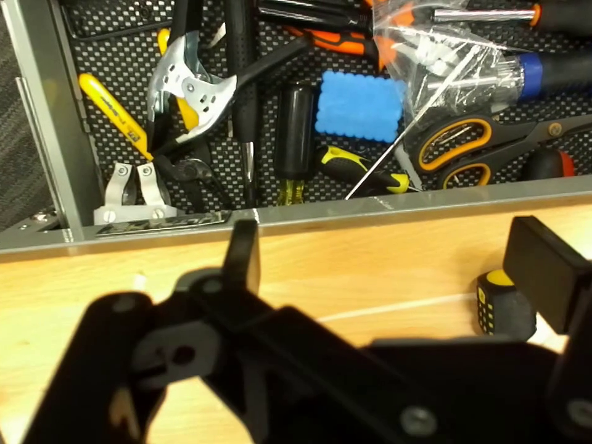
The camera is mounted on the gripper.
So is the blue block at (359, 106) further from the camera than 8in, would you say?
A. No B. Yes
B
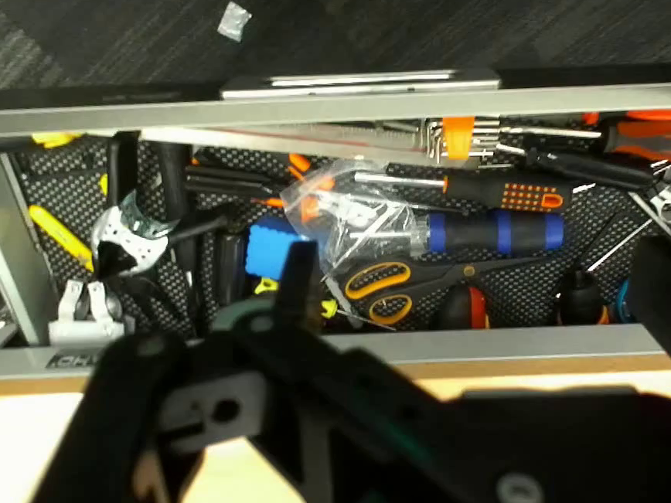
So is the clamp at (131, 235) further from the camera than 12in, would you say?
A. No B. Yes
B
